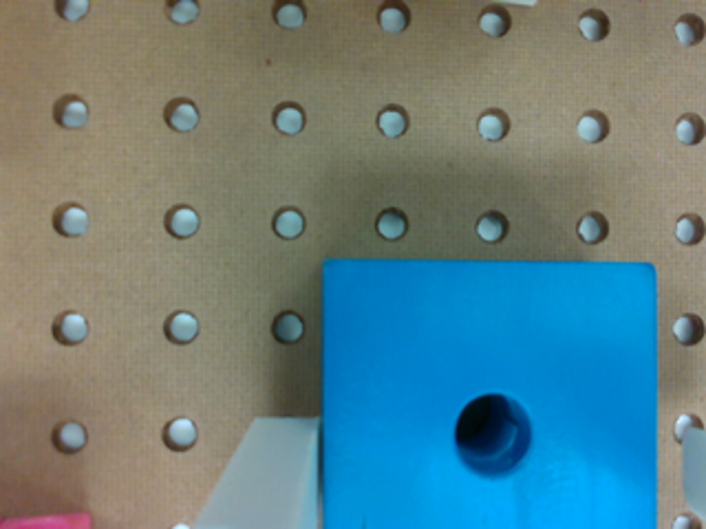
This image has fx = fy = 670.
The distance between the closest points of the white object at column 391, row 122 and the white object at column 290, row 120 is 0.7 in.
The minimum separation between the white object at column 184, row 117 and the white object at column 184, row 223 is 0.7 in.
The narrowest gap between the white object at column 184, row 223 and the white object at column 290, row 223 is 0.7 in.
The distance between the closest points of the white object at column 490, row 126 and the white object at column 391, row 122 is 0.7 in.
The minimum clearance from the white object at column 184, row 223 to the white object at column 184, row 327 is 0.7 in.
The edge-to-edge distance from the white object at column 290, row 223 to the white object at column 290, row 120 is 0.7 in.
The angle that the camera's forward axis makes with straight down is 5°.
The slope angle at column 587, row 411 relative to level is 8°.
